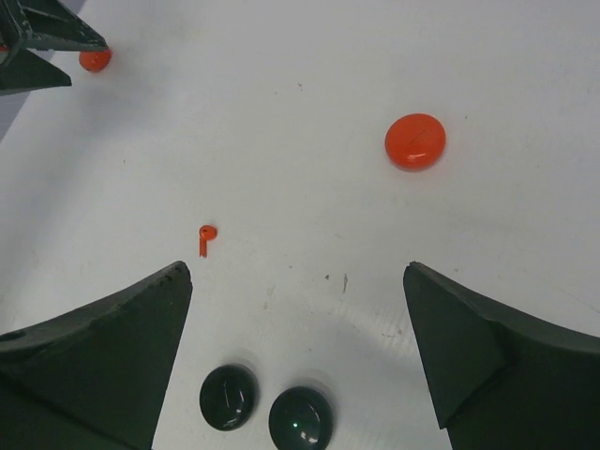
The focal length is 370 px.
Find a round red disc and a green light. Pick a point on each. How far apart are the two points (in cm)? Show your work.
Round red disc: at (415, 141), depth: about 29.7 cm
Green light: at (300, 418), depth: about 25.9 cm
Offset across the image: about 22.7 cm
Depth offset = 29.7 - 25.9 = 3.8 cm
Total distance = sqrt(offset across the image^2 + depth offset^2) = sqrt(22.7^2 + 3.8^2) = 23.0 cm
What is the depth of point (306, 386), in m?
0.285
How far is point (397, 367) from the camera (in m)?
0.266
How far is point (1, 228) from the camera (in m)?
0.499
